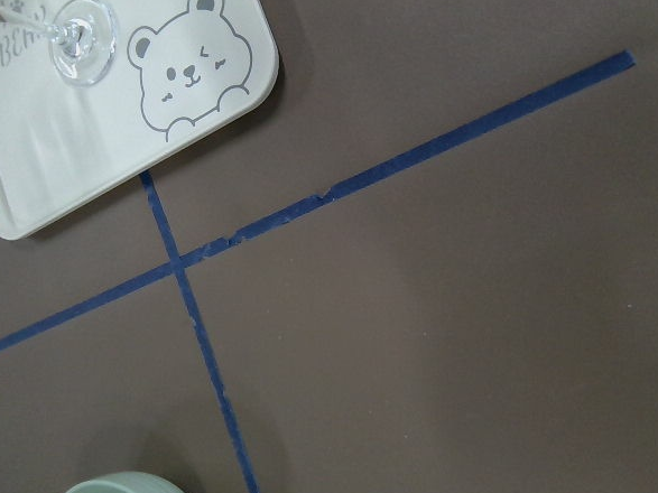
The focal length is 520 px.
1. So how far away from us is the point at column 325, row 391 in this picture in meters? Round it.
0.36
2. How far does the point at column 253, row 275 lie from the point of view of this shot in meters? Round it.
0.37
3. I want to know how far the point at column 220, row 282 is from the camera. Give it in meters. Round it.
0.38
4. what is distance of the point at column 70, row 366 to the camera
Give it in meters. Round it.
0.45
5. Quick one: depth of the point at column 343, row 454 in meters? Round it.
0.35
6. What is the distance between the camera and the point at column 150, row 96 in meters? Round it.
0.39
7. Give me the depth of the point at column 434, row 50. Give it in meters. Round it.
0.31
